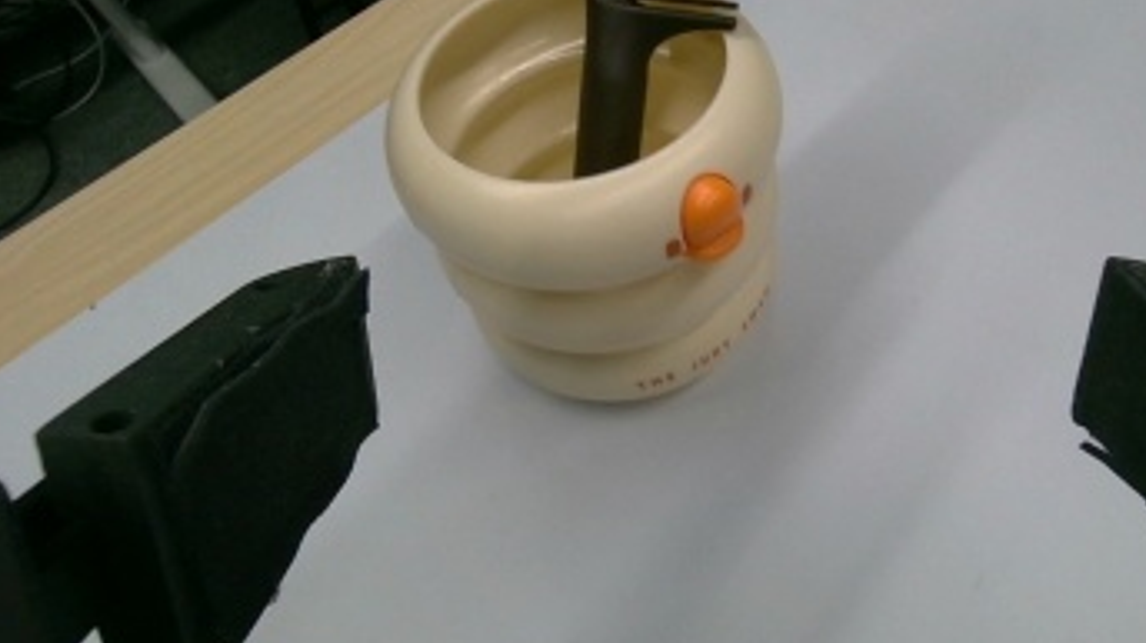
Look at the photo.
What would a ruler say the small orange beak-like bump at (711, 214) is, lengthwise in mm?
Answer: 21 mm
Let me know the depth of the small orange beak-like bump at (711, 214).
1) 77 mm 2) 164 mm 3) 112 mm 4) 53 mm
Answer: 2) 164 mm
